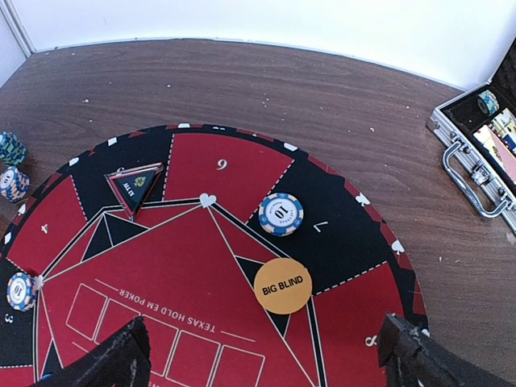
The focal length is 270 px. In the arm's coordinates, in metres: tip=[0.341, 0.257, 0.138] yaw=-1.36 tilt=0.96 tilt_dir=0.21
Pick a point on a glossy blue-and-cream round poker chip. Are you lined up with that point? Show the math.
Glossy blue-and-cream round poker chip: at (280, 211)
Spot straight below the gripper: (266, 339)
Gap right in the picture ≈ 0.013 m
Gap up in the picture ≈ 0.111 m
Picture right, in the arm's axes = (cos(yaw), sin(yaw)) = (cos(-1.36), sin(-1.36)) = (0.209, -0.978)
Picture up, in the arm's axes = (-sin(yaw), cos(yaw)) = (0.978, 0.209)
Move = gap right · picture right + gap up · picture up = 0.013 · (0.209, -0.978) + 0.111 · (0.978, 0.209) = (0.111, 0.010) m
Goal = tip + move = (0.341, 0.257) + (0.111, 0.010) = (0.452, 0.267) m
Distance to move = √(0.111² + 0.010²) = 0.111 m
Lined up (within 0.02 m)? 0.111 ≥ 0.02, so no
